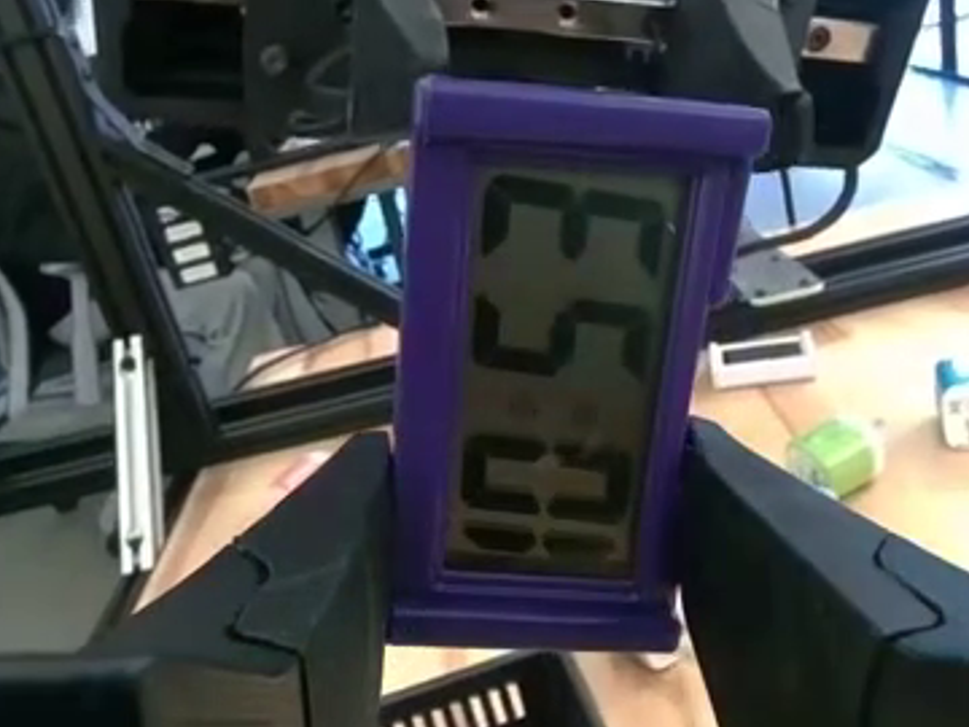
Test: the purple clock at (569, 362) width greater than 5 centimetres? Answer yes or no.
No
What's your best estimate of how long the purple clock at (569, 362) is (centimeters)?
Roughly 5.9 centimetres
